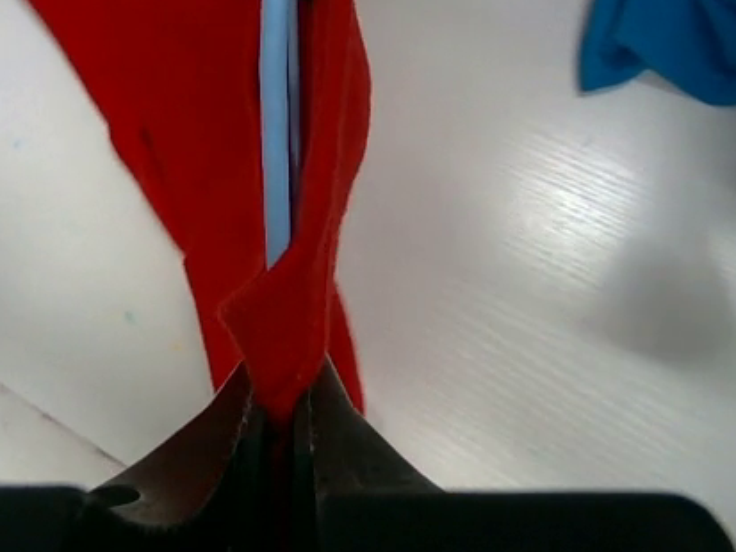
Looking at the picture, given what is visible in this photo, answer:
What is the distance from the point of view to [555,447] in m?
0.379

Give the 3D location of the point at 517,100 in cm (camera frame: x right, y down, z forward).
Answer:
(8.4, -10.0, 40.6)

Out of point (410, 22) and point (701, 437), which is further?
point (410, 22)

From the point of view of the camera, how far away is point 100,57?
0.423m

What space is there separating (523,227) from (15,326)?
30.5cm

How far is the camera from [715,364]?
0.379m

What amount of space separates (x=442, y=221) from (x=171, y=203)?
15.7 centimetres

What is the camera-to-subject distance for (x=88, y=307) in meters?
0.409

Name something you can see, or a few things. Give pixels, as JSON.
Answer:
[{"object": "thin light-blue hanger", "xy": [280, 52]}]

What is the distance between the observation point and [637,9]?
0.383 metres

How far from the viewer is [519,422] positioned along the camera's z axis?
1.254ft

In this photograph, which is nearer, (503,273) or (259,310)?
(259,310)

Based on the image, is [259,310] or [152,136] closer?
[259,310]

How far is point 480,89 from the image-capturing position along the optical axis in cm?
40.8

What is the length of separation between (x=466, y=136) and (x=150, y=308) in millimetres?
208

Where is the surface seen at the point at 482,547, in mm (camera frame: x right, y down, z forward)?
(5, 12, 33)

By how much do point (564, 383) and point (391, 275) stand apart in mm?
109

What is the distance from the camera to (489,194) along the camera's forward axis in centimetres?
40.0
